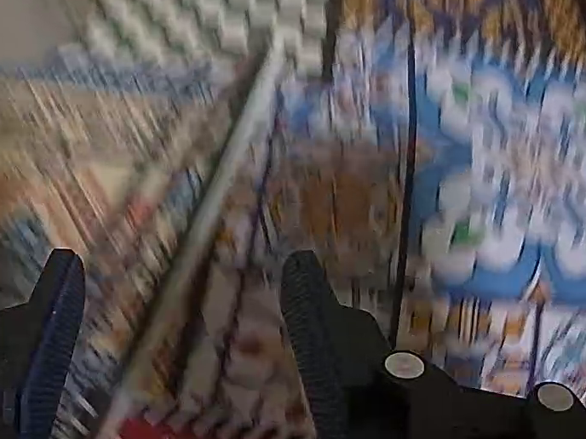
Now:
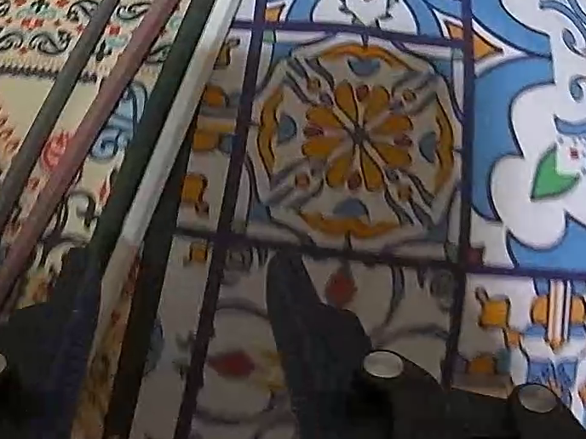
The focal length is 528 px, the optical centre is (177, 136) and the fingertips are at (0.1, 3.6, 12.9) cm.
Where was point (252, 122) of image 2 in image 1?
[266, 195]
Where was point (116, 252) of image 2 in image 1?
[176, 275]
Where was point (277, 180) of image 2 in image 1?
[280, 231]
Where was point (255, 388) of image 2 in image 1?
[263, 361]
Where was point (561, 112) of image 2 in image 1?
[476, 191]
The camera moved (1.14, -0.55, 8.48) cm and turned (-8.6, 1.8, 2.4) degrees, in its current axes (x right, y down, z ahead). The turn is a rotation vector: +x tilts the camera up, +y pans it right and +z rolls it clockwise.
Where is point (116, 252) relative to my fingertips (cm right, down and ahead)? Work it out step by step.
In image 1: (176, 275)
Lens distortion: small
With the camera's turn undone = (176, 275) rotated by (8.6, -1.8, -2.4) degrees = (164, 193)
Disparity in y = 193 − 252 = -59 px
Pixels from centre = 193 − 136 = 57 px
Depth = (focal length × move down − pixels from centre × move ahead) / disparity = (528 × (-0.55) − 57 × 8.48) / (-59) = (-290.4 − 483.36) / (-59) = -773.76 / (-59) = 13.1 cm
Right of the camera = (x − centre x) × depth / focal length = (116 − 177) × 13.1 / 528 = -1.5 cm
Down from the camera = (y − centre y) × depth / focal length = (252 − 136) × 13.1 / 528 = 2.9 cm
Offset = (right, down, depth) − fingertips = (-1.5, 2.9, 13.1) − (0.1, 3.6, 12.9) = (-1.6, -0.7, 0.2) cm
Would closing now pinch that exact spot? yes
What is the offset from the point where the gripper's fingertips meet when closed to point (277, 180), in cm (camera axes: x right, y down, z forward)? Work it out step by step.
In image 1: (280, 231)
Lens distortion: too large to triangulate
Depth ≈ 14.0 cm
Right of the camera = (x − centre x) × depth / focal length = (277 − 177) × 14.0 / 528 = 2.7 cm
Down from the camera = (y − centre y) × depth / focal length = (180 − 136) × 14.0 / 528 = 1.2 cm
Offset = (right, down, depth) − fingertips = (2.7, 1.2, 14.0) − (0.1, 3.6, 12.9) = (2.6, -2.4, 1.1) cm
Would closing now pinch that exact spot? no
